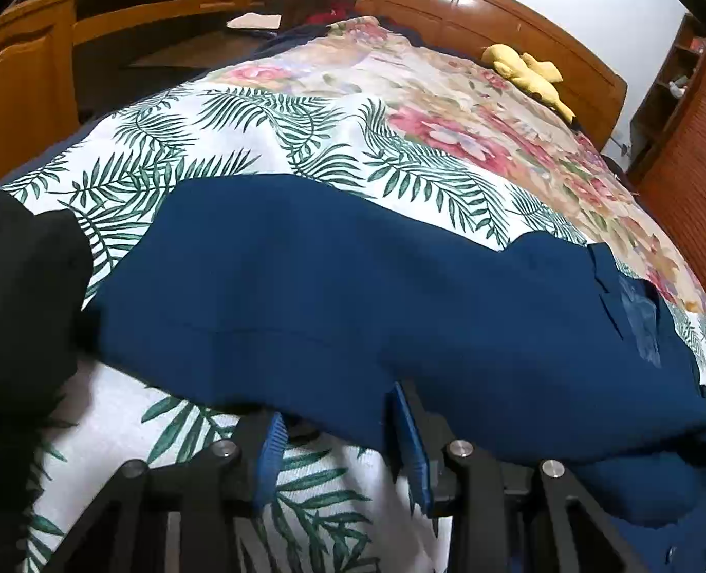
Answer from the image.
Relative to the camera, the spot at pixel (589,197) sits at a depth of 52.6 cm.
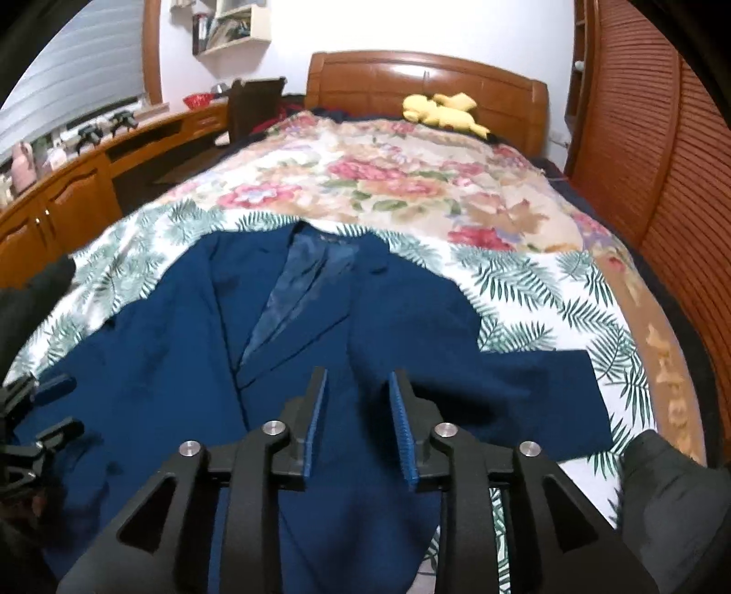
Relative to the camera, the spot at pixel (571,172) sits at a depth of 99.3 cm.
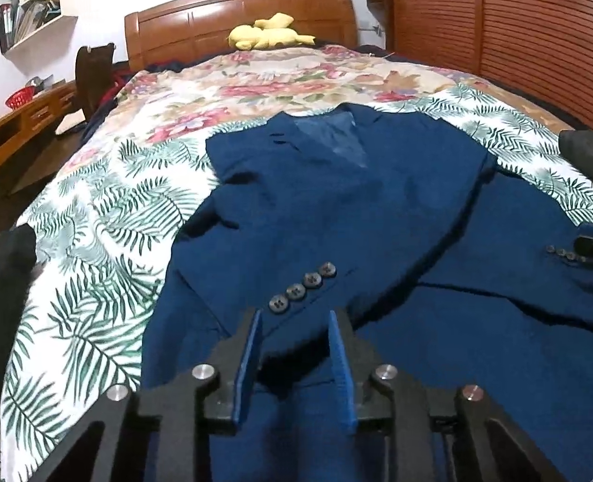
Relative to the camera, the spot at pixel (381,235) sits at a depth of 23.8 cm.
